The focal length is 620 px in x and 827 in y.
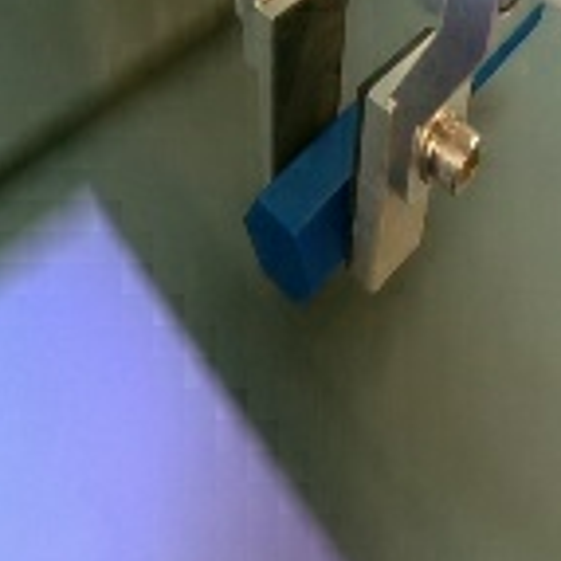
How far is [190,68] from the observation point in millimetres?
208

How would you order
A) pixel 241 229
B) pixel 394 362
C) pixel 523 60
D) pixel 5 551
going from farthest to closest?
pixel 523 60
pixel 241 229
pixel 394 362
pixel 5 551

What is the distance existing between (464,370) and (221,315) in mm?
63

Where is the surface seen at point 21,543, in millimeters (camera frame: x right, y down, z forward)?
(-35, 26, 81)

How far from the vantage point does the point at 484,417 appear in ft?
0.481

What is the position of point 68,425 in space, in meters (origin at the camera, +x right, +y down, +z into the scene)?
(-0.031, 0.016, 0.089)

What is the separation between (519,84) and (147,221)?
0.404ft

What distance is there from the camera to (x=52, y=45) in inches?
7.29

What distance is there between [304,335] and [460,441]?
0.044m

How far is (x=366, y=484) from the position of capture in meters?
0.140

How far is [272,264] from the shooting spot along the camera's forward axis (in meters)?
0.152

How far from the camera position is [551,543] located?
0.433ft

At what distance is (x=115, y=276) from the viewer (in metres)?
0.101

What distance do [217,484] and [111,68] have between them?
13.6 cm

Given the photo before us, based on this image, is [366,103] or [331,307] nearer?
[366,103]

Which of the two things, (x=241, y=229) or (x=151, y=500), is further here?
(x=241, y=229)

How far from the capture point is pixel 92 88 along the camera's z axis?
0.191 m

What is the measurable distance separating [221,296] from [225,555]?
90mm

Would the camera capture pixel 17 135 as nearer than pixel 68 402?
No

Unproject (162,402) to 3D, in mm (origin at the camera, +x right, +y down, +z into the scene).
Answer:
(-17, 13, 90)

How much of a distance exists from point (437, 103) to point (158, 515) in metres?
0.073

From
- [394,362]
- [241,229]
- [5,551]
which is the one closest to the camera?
[5,551]

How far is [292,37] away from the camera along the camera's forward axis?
5.46 inches
